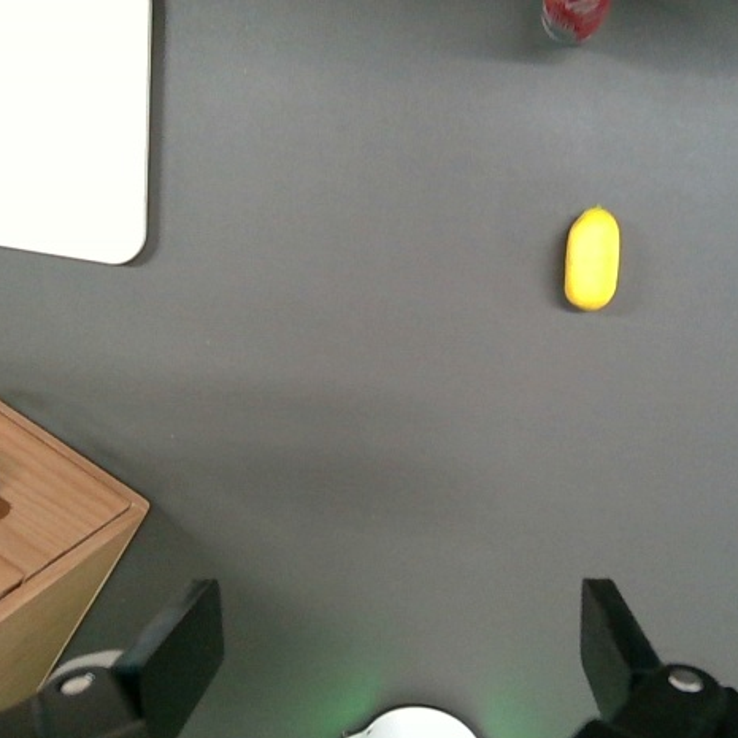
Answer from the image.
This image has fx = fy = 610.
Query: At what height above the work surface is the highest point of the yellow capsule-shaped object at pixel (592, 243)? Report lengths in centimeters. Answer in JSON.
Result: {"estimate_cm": 5}
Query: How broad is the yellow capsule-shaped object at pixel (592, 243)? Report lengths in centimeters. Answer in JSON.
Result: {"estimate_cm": 4}
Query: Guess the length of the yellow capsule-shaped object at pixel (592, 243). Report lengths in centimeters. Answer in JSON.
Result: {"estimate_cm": 8}
